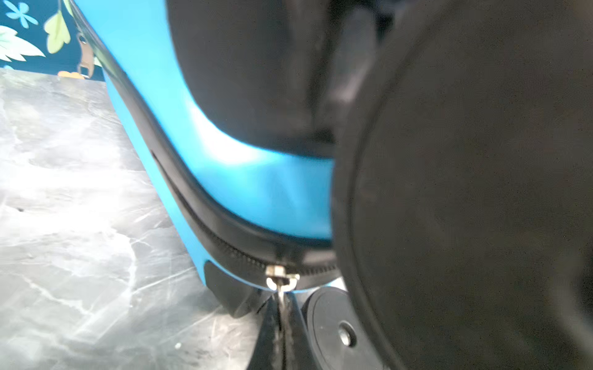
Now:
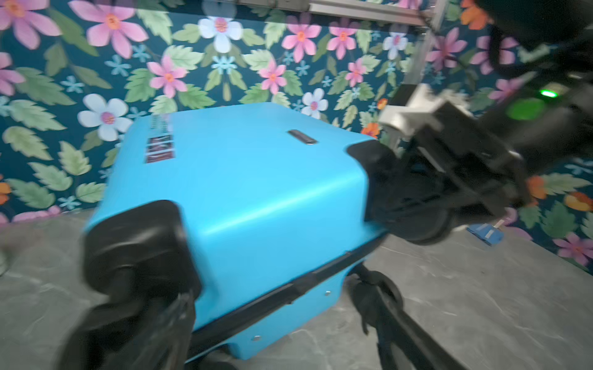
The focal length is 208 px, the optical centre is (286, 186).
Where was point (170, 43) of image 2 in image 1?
out of view
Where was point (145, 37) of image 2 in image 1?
out of view
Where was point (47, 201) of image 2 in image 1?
out of view
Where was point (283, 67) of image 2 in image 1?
out of view
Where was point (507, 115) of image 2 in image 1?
moved
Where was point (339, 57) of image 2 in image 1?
out of view
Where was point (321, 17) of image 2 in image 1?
out of view
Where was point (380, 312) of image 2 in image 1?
on the gripper
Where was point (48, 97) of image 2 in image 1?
out of view
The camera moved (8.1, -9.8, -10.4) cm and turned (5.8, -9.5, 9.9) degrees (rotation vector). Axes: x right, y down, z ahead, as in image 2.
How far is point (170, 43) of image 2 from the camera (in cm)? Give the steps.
In image 1: out of view, so can't triangulate
Depth ~ 41.3 cm
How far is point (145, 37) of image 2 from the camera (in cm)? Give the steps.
In image 1: out of view, so can't triangulate
Depth ~ 39.6 cm
